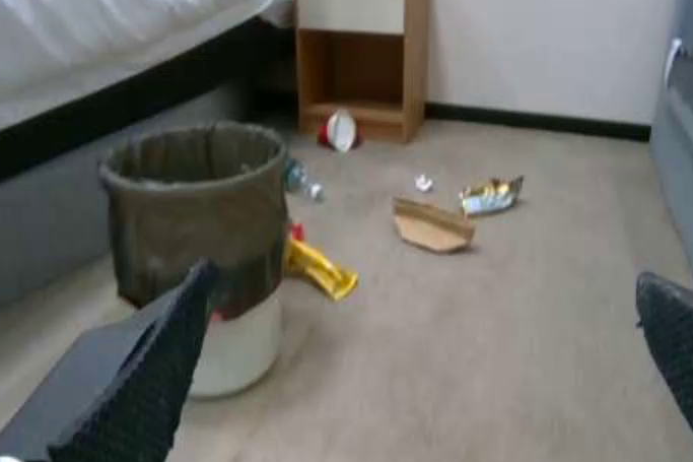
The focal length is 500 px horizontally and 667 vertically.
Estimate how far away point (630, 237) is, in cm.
116.8
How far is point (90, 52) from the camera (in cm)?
91.5
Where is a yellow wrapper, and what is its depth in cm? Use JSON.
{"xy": [306, 262], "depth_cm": 97.1}
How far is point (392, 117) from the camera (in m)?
1.652
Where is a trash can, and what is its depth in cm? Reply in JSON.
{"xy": [198, 191], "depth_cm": 59.7}
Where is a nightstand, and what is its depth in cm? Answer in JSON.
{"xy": [360, 8], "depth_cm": 150.5}
